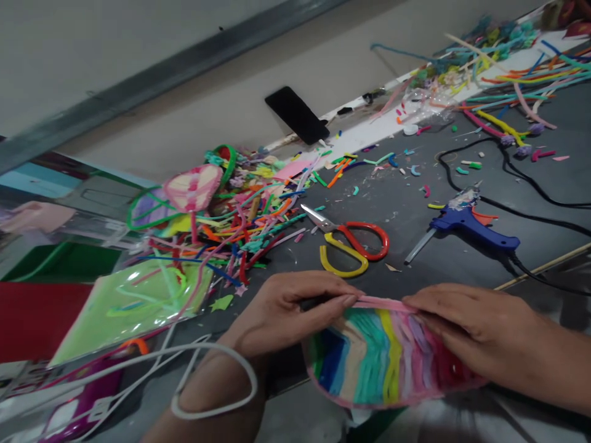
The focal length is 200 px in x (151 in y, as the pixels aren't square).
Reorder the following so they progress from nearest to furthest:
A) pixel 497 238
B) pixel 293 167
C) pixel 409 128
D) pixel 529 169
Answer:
pixel 497 238
pixel 529 169
pixel 409 128
pixel 293 167

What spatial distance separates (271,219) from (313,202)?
92mm

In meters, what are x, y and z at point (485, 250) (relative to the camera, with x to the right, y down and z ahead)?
(0.222, 0.048, 0.173)

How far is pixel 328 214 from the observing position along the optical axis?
380 millimetres

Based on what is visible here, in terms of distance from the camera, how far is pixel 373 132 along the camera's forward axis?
0.463 m

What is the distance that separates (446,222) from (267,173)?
465mm

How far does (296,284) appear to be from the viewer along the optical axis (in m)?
0.183

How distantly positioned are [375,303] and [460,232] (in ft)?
0.546

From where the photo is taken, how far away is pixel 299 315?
176 millimetres

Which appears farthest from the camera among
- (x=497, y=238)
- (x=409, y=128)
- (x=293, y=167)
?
(x=293, y=167)

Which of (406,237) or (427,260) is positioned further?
(406,237)

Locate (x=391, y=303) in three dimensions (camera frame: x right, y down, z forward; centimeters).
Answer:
(8.6, 10.3, 16.6)

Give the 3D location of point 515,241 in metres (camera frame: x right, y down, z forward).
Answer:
(0.237, 0.031, 0.146)

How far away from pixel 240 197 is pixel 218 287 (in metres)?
0.260

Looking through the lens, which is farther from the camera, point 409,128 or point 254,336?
point 409,128

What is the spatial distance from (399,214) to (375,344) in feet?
0.744

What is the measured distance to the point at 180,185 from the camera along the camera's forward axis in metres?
0.613

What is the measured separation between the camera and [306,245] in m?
0.373

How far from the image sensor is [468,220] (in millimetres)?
192

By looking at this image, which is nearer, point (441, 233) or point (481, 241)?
point (481, 241)

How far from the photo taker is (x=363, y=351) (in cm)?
20.5

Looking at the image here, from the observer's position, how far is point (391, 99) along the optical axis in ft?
1.507

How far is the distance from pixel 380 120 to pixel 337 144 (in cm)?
14.7
